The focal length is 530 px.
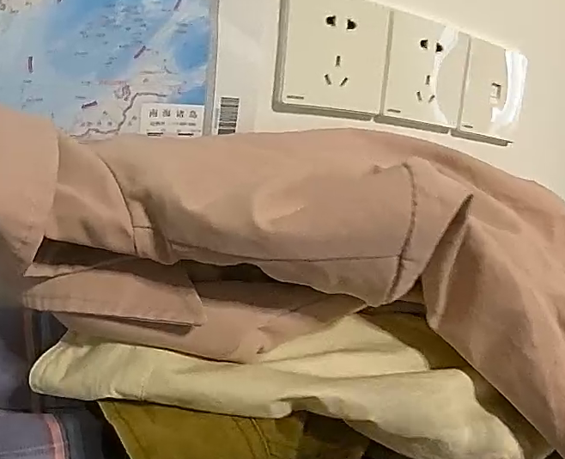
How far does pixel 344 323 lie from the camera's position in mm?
250

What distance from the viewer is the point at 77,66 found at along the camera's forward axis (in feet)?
0.91

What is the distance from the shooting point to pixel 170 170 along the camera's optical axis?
216mm

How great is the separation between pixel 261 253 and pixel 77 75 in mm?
159

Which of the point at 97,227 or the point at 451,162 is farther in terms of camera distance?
the point at 451,162

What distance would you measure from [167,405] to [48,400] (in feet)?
0.41

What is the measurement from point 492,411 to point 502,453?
0.080ft

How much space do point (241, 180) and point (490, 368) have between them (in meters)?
0.15

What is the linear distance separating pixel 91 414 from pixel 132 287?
0.455ft

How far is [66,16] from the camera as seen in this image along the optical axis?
266 millimetres

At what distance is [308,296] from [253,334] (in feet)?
0.11

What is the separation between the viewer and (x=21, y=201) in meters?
0.19

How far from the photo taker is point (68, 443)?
0.28 m

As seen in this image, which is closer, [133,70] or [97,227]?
[97,227]

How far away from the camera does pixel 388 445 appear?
23.9 cm

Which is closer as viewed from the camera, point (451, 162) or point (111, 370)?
point (111, 370)

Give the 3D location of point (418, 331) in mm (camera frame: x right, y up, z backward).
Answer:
(72, -49, -267)

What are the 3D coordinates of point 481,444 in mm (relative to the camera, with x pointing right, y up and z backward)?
(108, -101, -243)

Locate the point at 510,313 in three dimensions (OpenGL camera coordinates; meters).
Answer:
(0.119, -0.036, -0.252)

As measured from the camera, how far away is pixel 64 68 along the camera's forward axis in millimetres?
273

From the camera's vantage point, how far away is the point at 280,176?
0.22m
